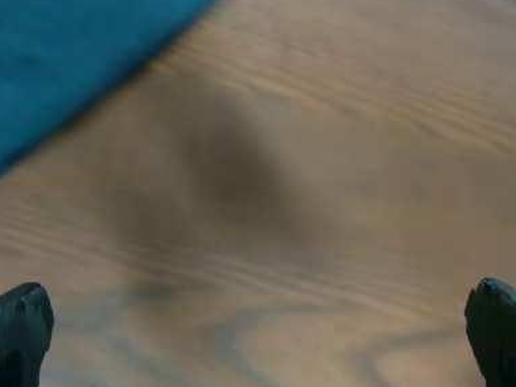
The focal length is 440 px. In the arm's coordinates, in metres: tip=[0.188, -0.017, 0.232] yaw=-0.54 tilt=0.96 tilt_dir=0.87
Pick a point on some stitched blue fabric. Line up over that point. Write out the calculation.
Stitched blue fabric: at (3, 4)
Spot straight below the gripper: (175, 356)
Error right in the picture ≈ -0.150 m
Error up in the picture ≈ 0.220 m
Picture right, in the arm's axes = (cos(yaw), sin(yaw)) = (cos(-0.54), sin(-0.54)) = (0.858, -0.514)
Picture up, in the arm's axes = (-sin(yaw), cos(yaw)) = (0.514, 0.858)
Move = error right × picture right + error up × picture up = -0.150 × (0.858, -0.514) + 0.220 × (0.514, 0.858) = (-0.016, 0.266) m
Target = tip + move = (0.188, -0.017) + (-0.016, 0.266) = (0.172, 0.249) m
Length of the move = √((-0.016)² + 0.266²) = 0.266 m
Already lined up (within 0.02 m)? 0.266 ≥ 0.02, so no
